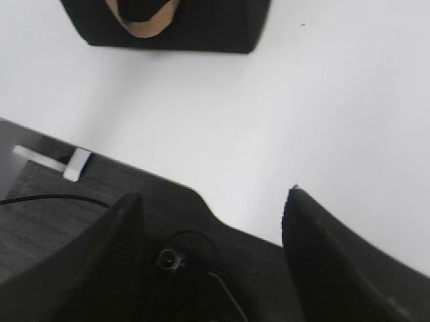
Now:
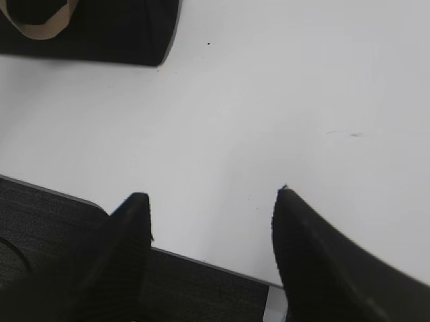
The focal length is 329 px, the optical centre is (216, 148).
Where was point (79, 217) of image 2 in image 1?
hidden
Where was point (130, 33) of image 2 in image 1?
[225, 24]
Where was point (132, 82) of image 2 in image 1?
[226, 71]
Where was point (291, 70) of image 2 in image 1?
[395, 52]
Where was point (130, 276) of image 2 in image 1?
on the gripper
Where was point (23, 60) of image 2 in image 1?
[130, 52]
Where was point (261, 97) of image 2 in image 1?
[358, 84]
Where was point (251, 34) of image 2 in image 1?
[350, 12]
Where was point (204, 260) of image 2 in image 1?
hidden
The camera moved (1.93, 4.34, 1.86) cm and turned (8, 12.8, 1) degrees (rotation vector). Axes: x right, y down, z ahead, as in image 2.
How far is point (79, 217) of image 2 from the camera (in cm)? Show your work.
Same point in image 1: hidden, so can't triangulate
Depth ≈ 119.5 cm
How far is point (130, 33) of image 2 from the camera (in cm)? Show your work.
Same point in image 1: (225, 24)
Lens distortion: small
Corrected for the turn = (225, 24) rotated by (-8, -12.8, -1) degrees = (150, 73)
Parallax in y = 73 − 33 = 40 px
Pixels from centre = 73 − 148 = -75 px
Depth = (focal length × move down − pixels from centre × move ahead) ÷ parallax = (329 × 4.34 − (-75) × 1.86) ÷ 40 = (1427.86 − (-139.5)) ÷ 40 = 1567.36 ÷ 40 = 39.2 cm
